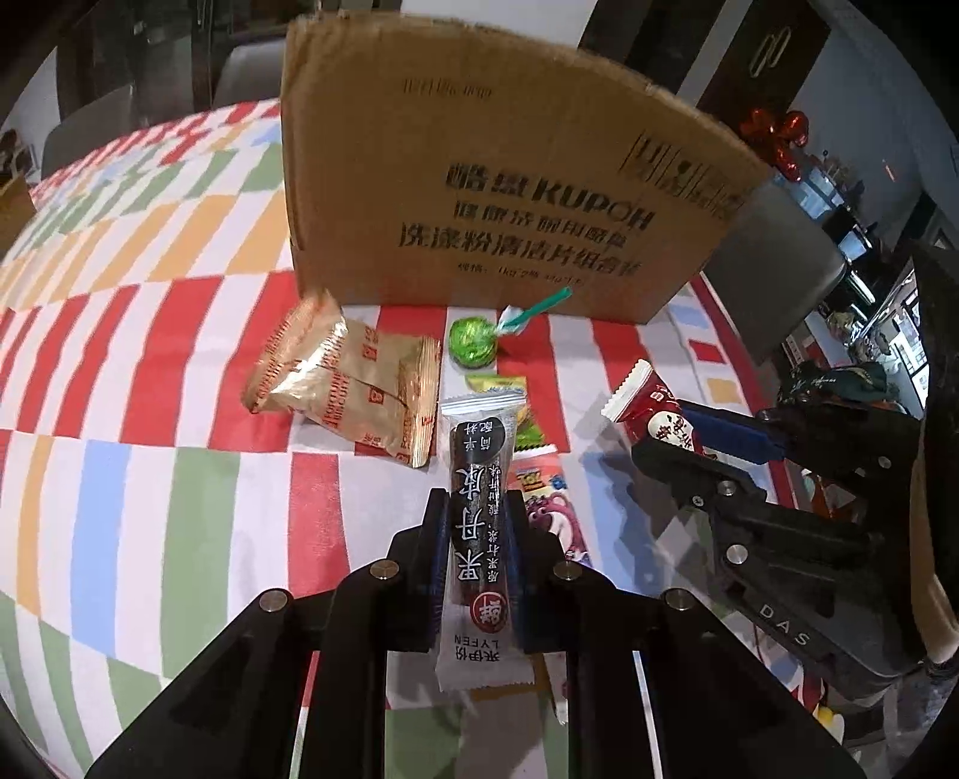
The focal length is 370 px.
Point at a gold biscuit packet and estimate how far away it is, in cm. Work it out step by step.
Pixel: (354, 384)
Opposite edges: (334, 433), (370, 326)
Apparent size = √((370 - 334)² + (433 - 326)²) = 113 px
Real size ≈ 4.6 cm
Distance = focal length · real size / apparent size = 370 · 4.6 / 113 = 15.1 cm
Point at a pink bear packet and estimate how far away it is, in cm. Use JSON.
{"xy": [549, 510], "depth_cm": 15.4}
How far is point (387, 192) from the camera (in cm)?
13.0
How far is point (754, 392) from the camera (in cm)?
25.2
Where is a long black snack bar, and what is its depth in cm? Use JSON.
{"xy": [480, 516], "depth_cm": 11.3}
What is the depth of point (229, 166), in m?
0.248
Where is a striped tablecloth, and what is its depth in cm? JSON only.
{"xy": [180, 480], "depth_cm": 12.8}
